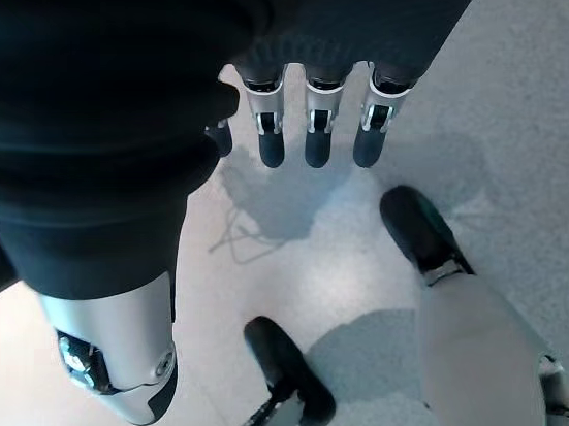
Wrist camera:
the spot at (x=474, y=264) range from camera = 461 mm.
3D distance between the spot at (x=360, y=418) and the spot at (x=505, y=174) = 418 mm.
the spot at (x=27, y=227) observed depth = 65 mm.
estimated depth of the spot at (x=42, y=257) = 72 mm.
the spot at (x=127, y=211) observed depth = 66 mm.
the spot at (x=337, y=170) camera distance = 532 mm.
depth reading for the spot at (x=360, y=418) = 502 mm.
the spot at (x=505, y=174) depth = 452 mm.
